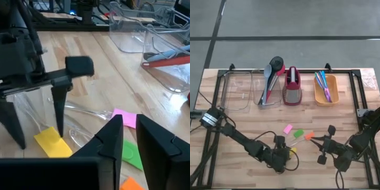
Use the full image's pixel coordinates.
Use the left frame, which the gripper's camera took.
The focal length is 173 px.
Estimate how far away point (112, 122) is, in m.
0.091
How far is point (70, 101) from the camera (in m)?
0.334
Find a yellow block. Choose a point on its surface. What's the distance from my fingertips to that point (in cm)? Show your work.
Where the fingertips would meet: at (133, 123), depth ~ 10.9 cm
Yellow block: at (53, 142), depth ~ 25.8 cm
Ahead = object depth - fingertip depth = 25.8 - 10.9 = 14.9 cm
Right of the fingertips ~ -10.7 cm
Down from the fingertips ~ 5.4 cm
Distance = sqrt(ahead**2 + right**2 + down**2) = sqrt(14.9**2 + (-10.7)**2 + 5.4**2) = 19.1 cm
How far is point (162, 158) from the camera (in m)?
0.064
